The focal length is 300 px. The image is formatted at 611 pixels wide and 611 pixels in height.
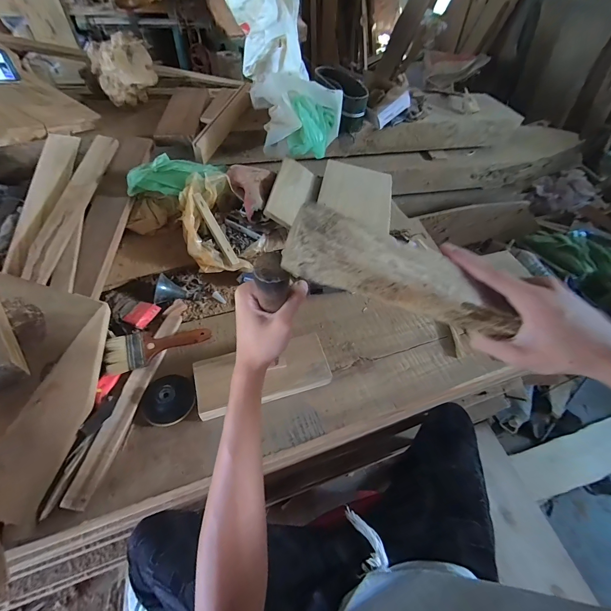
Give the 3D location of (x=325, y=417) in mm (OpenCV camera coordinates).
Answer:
(37, 205, 553)

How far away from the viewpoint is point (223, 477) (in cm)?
31.6

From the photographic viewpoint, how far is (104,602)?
82.0 cm

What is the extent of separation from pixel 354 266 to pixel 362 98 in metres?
0.897

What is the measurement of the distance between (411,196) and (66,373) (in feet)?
4.062

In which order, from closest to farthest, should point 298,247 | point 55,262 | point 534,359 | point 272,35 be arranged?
1. point 298,247
2. point 534,359
3. point 55,262
4. point 272,35

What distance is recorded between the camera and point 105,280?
61.9cm

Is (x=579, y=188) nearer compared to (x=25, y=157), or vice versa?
(x=25, y=157)

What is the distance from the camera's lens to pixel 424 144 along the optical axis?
115.1 centimetres

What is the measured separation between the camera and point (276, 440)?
0.521 meters

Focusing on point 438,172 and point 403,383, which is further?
point 438,172

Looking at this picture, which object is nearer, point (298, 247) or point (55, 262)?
point (298, 247)

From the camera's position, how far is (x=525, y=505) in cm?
101.1

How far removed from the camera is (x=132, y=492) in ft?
1.518

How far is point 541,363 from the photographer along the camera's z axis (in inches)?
11.24

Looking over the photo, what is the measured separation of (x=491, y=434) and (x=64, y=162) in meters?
1.527

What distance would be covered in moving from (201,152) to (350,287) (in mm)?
717

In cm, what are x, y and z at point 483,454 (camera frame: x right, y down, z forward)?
(62.8, 52.6, 106.5)

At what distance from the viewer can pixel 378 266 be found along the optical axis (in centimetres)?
24.8

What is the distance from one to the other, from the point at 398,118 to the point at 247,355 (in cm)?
104.3

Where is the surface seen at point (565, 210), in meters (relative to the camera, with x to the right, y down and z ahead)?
(1.627, -0.595, 1.882)

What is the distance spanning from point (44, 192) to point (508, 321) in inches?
34.56

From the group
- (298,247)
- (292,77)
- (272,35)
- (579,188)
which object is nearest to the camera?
(298,247)
